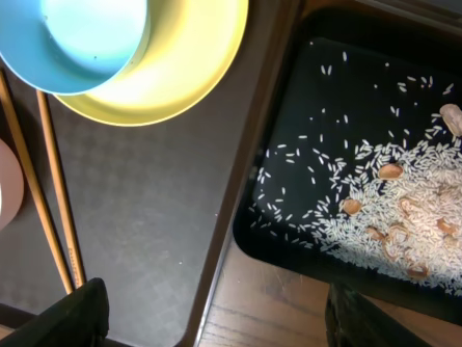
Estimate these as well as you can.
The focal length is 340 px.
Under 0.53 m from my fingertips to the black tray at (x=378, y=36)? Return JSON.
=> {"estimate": true}
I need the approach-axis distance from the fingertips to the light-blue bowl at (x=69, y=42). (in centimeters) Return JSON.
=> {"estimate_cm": 23.2}
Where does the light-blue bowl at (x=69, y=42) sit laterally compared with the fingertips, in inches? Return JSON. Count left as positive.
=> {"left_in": 4.8}
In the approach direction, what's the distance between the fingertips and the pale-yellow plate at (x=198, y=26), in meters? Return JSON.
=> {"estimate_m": 0.223}
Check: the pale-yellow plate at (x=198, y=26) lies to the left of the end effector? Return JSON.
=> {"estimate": true}
